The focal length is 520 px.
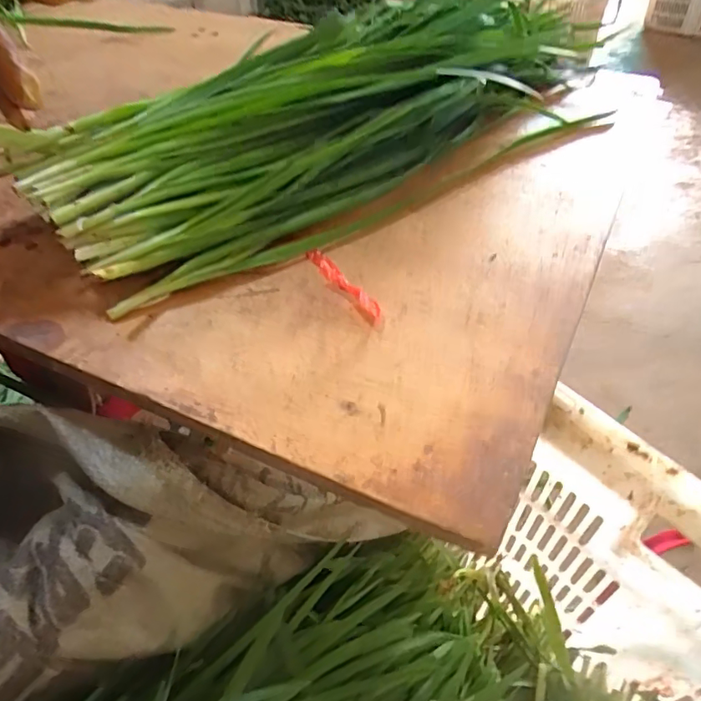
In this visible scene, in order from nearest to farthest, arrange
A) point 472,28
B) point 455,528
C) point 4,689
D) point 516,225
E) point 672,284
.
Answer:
point 455,528 < point 4,689 < point 516,225 < point 472,28 < point 672,284

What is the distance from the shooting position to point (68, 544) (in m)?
0.262

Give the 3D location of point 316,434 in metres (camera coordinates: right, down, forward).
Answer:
(-0.015, 0.039, 0.233)

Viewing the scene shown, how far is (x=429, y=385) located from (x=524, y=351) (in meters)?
0.053

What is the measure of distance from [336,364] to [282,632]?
0.609 ft

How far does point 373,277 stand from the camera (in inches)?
11.81

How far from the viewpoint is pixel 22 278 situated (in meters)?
0.316

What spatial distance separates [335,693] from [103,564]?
166mm

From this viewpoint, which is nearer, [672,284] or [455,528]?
[455,528]

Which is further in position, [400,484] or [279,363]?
[279,363]

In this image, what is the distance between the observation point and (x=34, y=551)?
260 millimetres

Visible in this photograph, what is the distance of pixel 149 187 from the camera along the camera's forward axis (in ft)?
0.965

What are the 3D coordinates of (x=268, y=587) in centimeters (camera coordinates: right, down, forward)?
(-5.3, 15.5, 33.0)

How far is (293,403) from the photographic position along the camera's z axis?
0.804ft

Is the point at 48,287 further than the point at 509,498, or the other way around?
the point at 48,287

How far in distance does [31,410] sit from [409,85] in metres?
0.309

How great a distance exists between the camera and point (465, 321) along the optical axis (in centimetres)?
27.6

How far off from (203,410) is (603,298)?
110.0 cm

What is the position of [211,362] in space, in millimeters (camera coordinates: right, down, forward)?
(-69, 7, 265)

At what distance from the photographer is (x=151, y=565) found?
259mm

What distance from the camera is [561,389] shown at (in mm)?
314

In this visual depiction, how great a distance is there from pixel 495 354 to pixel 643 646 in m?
0.263

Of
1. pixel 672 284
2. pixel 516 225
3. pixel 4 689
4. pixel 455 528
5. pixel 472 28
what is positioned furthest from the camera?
pixel 672 284
